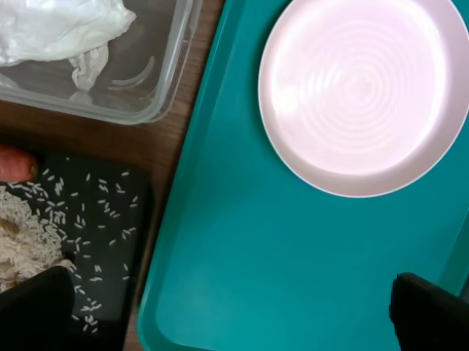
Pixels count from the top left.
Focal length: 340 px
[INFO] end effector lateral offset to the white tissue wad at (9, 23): 0.15 metres to the left
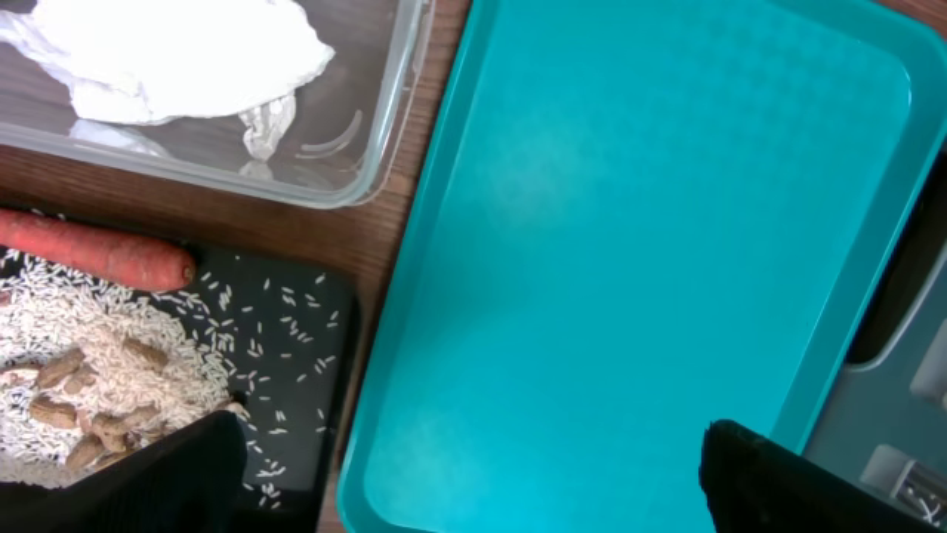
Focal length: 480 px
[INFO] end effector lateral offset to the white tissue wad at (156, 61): 0.15 metres to the left
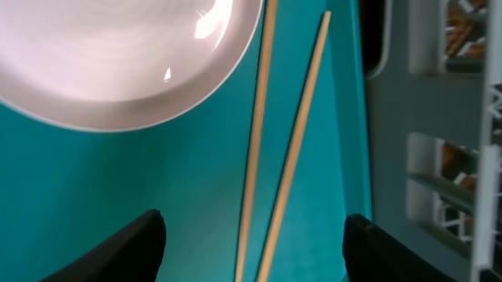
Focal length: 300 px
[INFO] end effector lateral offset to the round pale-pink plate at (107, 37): 0.09 metres to the left
